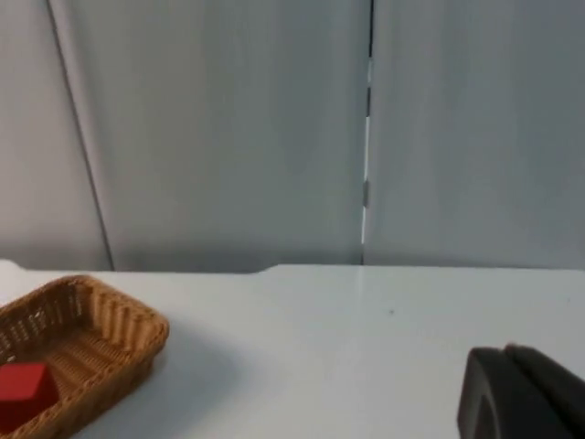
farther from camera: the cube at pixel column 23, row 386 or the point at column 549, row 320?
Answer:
The point at column 549, row 320 is farther.
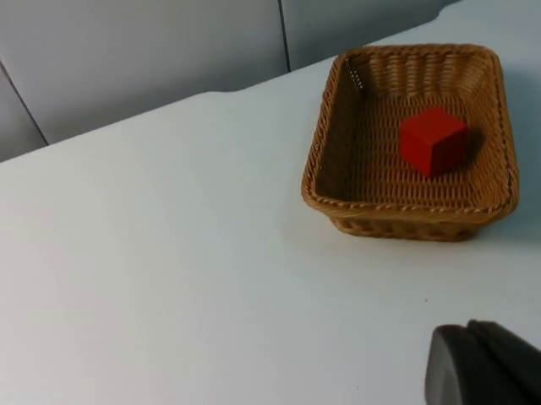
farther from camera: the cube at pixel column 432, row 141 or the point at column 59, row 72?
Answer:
The point at column 59, row 72 is farther.
